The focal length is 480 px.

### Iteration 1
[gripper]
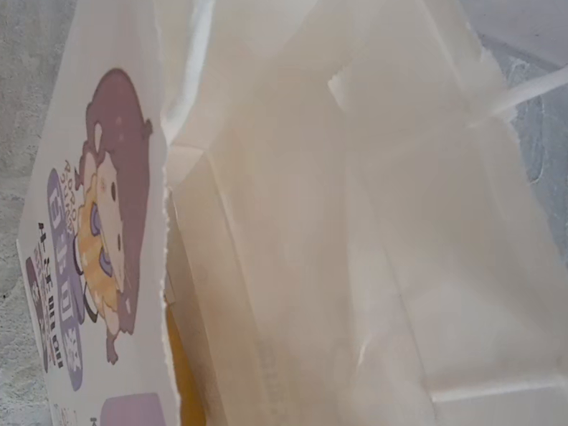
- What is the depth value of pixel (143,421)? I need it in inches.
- approximately 4.1 inches

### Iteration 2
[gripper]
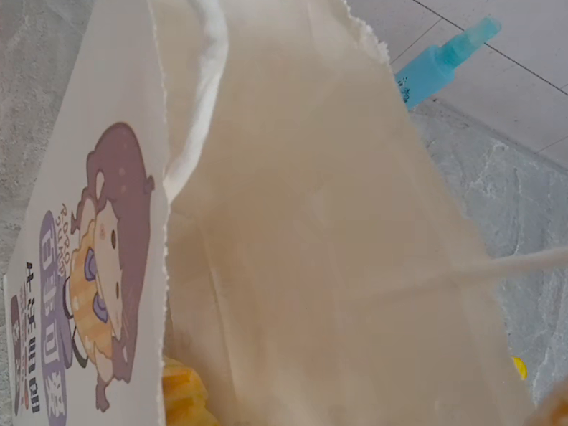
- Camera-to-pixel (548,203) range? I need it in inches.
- approximately 32.7 inches
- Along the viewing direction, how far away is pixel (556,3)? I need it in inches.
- approximately 26.1 inches
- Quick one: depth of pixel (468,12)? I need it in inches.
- approximately 26.3 inches

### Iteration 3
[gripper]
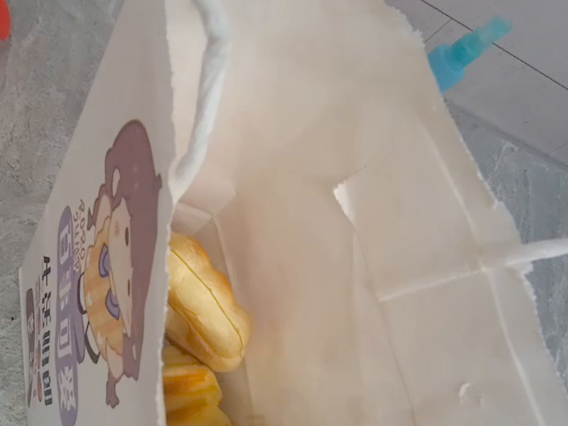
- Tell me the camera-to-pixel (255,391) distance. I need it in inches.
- approximately 11.2 inches
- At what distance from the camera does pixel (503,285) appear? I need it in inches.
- approximately 7.9 inches
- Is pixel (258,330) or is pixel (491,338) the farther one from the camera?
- pixel (258,330)
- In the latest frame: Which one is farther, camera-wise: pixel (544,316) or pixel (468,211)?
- pixel (544,316)
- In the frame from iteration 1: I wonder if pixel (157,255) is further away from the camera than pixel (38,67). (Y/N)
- N
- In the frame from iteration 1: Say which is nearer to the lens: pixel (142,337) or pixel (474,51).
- pixel (142,337)
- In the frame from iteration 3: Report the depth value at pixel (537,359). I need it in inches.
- approximately 7.7 inches
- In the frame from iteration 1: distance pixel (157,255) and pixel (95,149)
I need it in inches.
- approximately 1.8 inches
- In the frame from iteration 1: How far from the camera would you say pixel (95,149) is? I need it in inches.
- approximately 4.9 inches
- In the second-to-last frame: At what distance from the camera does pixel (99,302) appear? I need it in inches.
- approximately 4.8 inches
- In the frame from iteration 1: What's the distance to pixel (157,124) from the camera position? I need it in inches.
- approximately 3.8 inches
